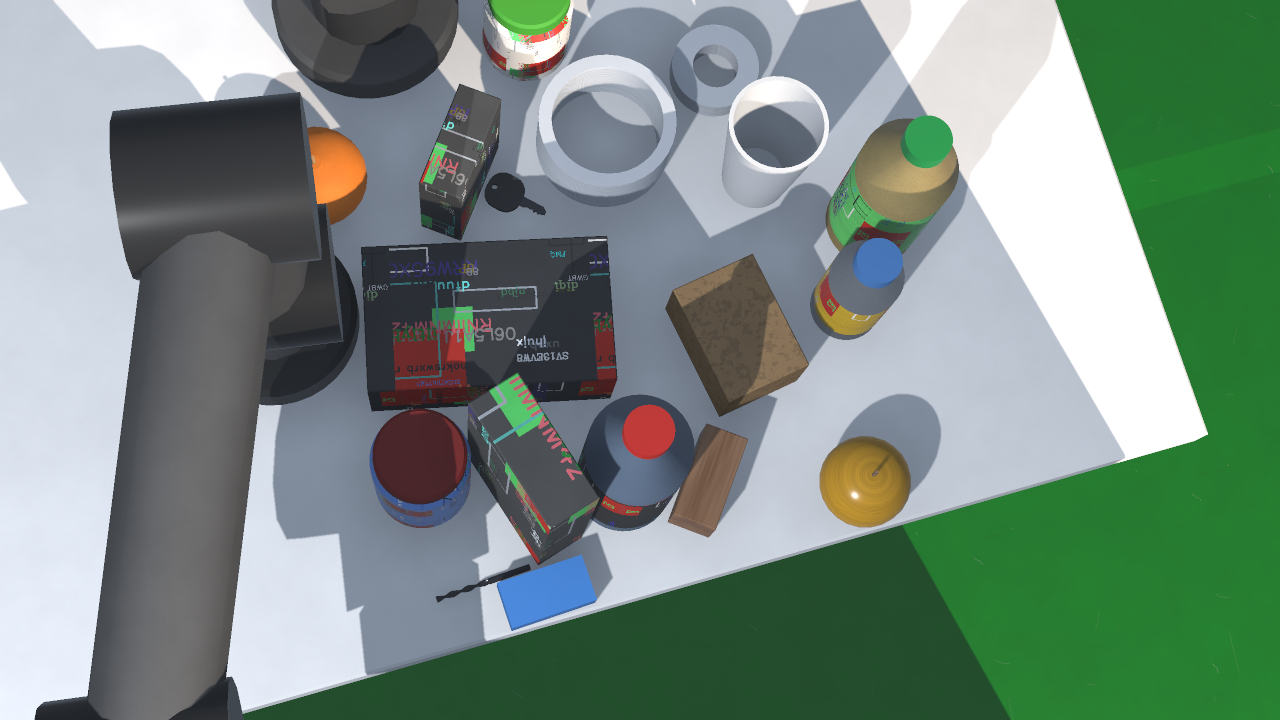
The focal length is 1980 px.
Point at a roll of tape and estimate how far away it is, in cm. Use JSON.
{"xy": [716, 45], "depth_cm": 138.7}
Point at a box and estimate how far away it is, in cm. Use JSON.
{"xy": [736, 335], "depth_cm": 130.5}
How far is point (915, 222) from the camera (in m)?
1.281
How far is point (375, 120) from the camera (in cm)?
137.1
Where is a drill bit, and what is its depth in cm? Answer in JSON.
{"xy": [486, 582], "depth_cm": 130.4}
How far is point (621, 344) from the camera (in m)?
1.351
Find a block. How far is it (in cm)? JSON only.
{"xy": [708, 481], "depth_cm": 129.5}
